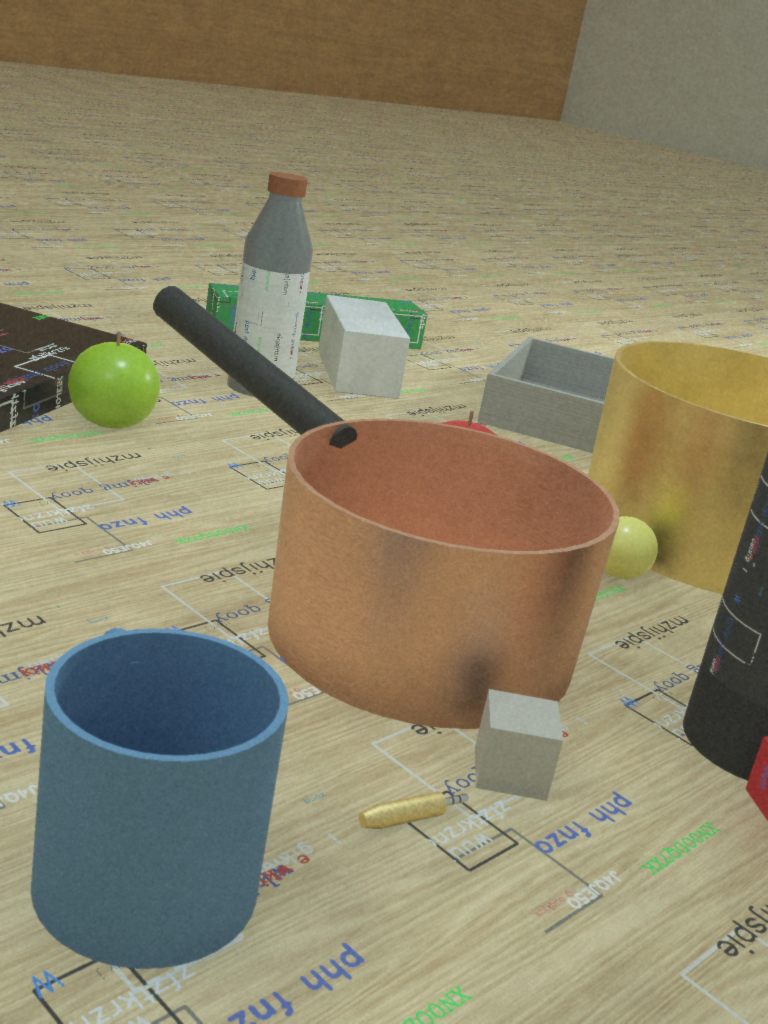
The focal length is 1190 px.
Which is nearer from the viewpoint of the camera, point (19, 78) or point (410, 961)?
point (410, 961)

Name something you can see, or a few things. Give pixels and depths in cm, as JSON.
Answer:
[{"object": "ball", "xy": [632, 549], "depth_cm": 73.7}, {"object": "bottle", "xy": [275, 276], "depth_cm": 92.9}]

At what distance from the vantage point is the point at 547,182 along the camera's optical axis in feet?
8.99

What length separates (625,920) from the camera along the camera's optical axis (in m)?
0.46

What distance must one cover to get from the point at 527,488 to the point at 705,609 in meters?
0.15

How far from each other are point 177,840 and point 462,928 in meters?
0.12

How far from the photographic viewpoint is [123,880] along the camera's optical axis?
1.260 feet

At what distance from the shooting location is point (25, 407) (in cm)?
82.5

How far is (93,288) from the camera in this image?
1192 mm

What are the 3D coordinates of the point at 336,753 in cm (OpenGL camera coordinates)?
(-2.1, -10.8, -53.2)

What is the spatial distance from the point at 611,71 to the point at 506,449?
4375 mm

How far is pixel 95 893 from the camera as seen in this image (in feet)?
1.27

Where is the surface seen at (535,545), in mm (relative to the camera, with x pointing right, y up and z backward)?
(86, -19, -677)

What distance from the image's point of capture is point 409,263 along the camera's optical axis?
1587mm

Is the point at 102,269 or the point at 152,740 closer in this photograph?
the point at 152,740

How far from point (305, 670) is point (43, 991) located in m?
0.22

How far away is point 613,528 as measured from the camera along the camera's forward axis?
0.58 m

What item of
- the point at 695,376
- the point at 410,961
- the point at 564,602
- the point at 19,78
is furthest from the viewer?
the point at 19,78
